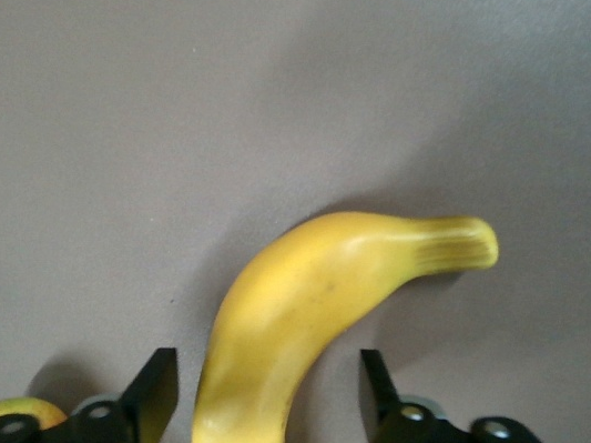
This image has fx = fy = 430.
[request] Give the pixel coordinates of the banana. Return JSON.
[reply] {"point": [301, 292]}
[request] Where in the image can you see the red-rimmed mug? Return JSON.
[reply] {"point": null}
